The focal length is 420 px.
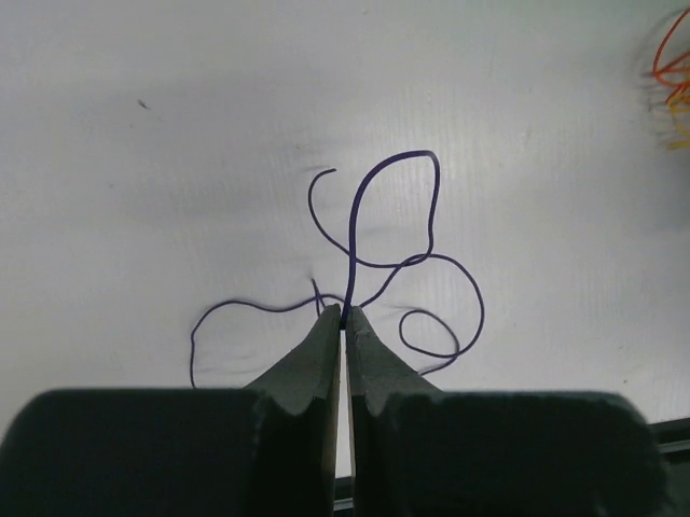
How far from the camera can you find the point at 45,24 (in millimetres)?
220

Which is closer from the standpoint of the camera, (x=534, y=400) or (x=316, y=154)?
(x=534, y=400)

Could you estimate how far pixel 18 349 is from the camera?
265 mm

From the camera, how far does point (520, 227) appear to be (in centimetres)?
27.0

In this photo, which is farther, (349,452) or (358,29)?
(358,29)

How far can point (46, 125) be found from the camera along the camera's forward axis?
0.762 ft

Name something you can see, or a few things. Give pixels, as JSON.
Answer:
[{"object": "thin dark wire", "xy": [430, 231]}]

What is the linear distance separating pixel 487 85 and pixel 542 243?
10.5cm

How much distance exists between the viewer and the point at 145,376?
0.28m

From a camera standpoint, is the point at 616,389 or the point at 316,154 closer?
the point at 316,154

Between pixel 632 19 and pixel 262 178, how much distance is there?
0.23m

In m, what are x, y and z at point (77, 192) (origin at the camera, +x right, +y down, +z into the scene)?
(-0.157, -0.042, 0.243)

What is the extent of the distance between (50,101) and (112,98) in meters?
0.03

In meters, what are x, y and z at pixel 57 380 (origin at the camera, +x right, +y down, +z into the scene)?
(-0.189, 0.075, 0.272)

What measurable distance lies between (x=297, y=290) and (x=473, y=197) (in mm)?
125

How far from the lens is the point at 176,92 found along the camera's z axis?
0.23 meters

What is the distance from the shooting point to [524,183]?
26.2 centimetres

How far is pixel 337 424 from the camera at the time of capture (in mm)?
93
